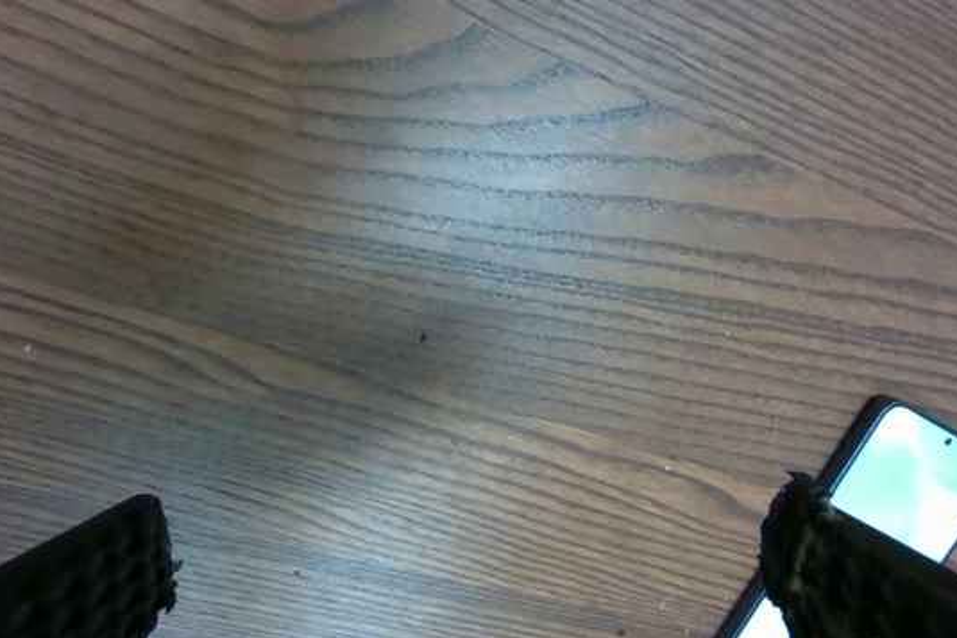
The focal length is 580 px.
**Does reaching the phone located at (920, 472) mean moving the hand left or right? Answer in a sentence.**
The side of the gripper that the phone located at (920, 472) is on is the right.

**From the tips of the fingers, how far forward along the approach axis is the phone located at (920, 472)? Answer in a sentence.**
Measured along the approach axis, the fingertips are short of the phone located at (920, 472) by 12.1 cm.

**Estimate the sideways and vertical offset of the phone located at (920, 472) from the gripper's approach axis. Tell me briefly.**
It's 19.8 cm to the right and 9.2 cm down.

